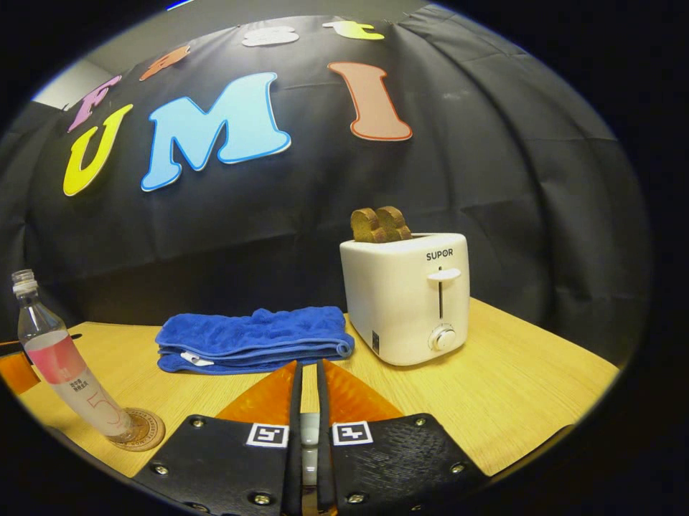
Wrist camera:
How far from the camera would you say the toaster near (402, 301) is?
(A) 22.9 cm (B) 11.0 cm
A
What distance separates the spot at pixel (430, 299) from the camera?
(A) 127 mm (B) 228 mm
B
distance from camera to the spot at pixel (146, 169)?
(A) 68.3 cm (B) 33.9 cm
B
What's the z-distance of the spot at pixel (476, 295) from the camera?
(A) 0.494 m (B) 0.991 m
A
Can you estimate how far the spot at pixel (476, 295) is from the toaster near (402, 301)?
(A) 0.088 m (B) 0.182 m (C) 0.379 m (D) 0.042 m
C
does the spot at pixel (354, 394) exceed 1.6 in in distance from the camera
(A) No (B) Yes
B
